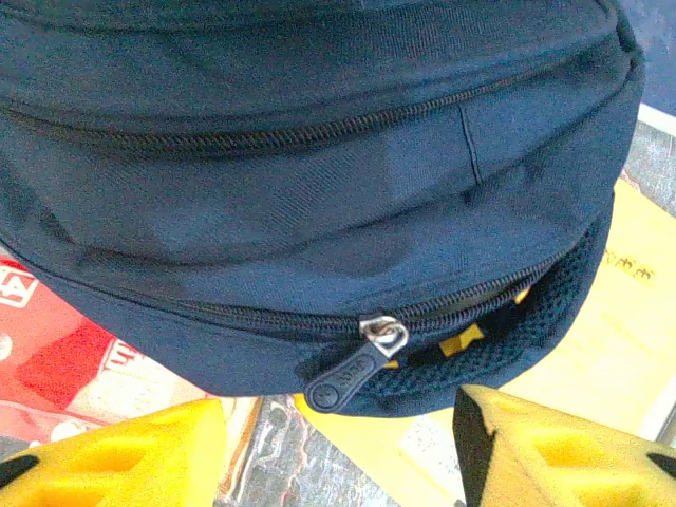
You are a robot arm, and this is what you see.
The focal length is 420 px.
From the look of it, the spot at column 227, row 275 is 11.6 cm from the camera.
The estimated distance from the spot at column 239, row 402 to the spot at column 280, row 482 is 4.2 cm.
The scene depth at the spot at column 239, row 402 is 20.1 cm.
The spot at column 280, row 482 has a depth from the camera of 19.7 cm.
Comparing the spot at column 189, row 109 with the spot at column 646, row 442, the nearer to the camera is the spot at column 646, row 442.
The spot at column 674, row 254 lies at roughly 22.2 cm from the camera.
The depth of the spot at column 517, row 485 is 6.3 cm.
The spot at column 517, row 485 lies at a distance from the spot at column 674, row 254 of about 22.6 cm.
